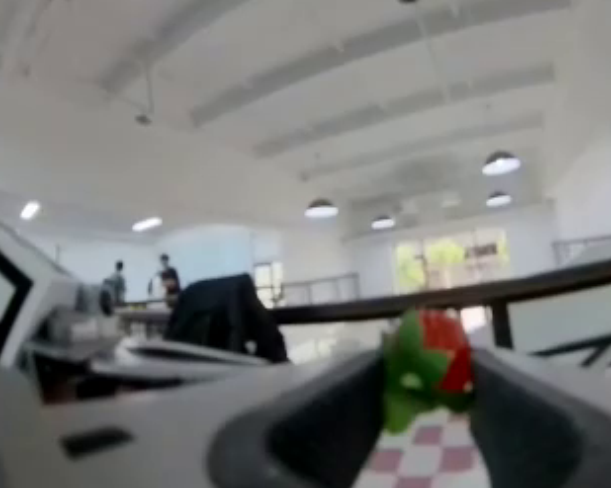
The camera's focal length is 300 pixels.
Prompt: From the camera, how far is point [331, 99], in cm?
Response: About 432.9cm.

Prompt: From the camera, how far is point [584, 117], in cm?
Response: About 235.9cm.

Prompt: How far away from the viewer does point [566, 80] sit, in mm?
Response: About 2595mm.

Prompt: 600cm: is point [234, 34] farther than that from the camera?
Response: No.

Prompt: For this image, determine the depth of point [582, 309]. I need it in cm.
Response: About 150.9cm.

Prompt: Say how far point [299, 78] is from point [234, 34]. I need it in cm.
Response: About 99.0cm.

